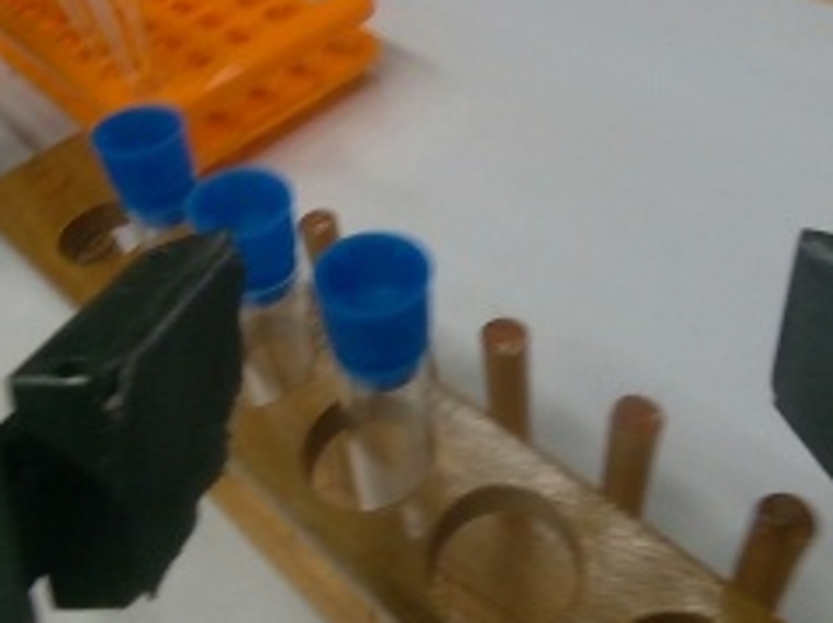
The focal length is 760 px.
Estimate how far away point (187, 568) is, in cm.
20.6
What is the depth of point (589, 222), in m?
0.28
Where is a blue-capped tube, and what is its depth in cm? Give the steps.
Pixel: (376, 267)
Opposite edges: (339, 371), (427, 369)
Size in the image = sqrt((427 - 339)**2 + (371 - 369)**2) = 88 px
True size ~ 1.3 cm
Depth = focal length * true size / size in the image = 760 * 1.3 / 88 = 11.2 cm
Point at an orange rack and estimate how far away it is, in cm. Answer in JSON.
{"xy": [260, 47], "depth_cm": 30.7}
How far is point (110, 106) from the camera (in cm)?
28.7
